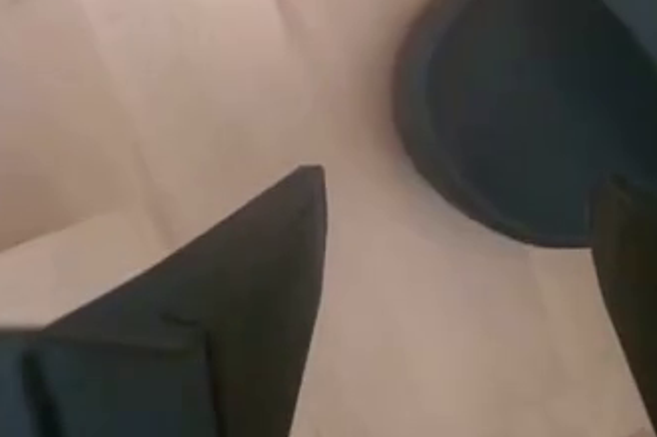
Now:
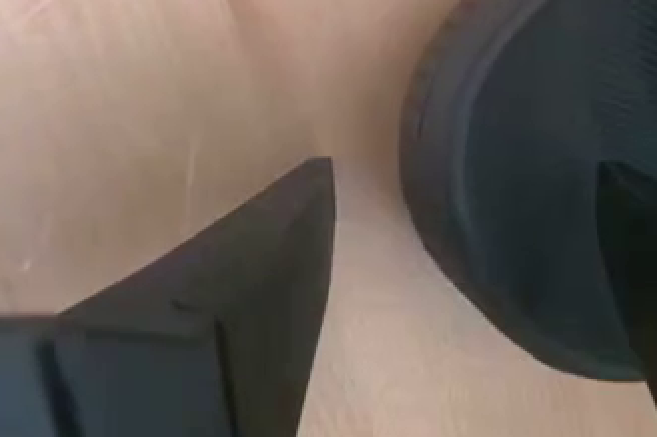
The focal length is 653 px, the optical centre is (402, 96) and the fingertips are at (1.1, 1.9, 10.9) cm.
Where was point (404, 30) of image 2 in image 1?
[388, 27]
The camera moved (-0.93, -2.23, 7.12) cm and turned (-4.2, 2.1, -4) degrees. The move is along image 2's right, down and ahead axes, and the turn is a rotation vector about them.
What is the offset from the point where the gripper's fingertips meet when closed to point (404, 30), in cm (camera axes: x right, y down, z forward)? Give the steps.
Same point in image 1: (388, 27)
Lens distortion: small
Corrected for the turn = (388, 27) rotated by (4.2, -2.1, 4) degrees = (370, -24)
Shift in y = -24 - 30 = -54 px
Pixels from centre = -24 - 96 = -120 px
Depth = (focal length * move down - pixels from centre * move ahead) / shift = (653 * (-2.23) - (-120) * 7.12) / (-54) = (-1456.19 - (-854.4)) / (-54) = -601.79 / (-54) = 11.1 cm
Right of the camera = (x - centre x) * depth / focal length = (404 - 402) * 11.1 / 653 = 0.0 cm
Down from the camera = (y - centre y) * depth / focal length = (30 - 96) * 11.1 / 653 = -1.1 cm
From the fingertips = (right, down, depth) - fingertips = (0.0, -1.1, 11.1) - (1.1, 1.9, 10.9) = (-1.1, -3.0, 0.2) cm
Between the fingers? no
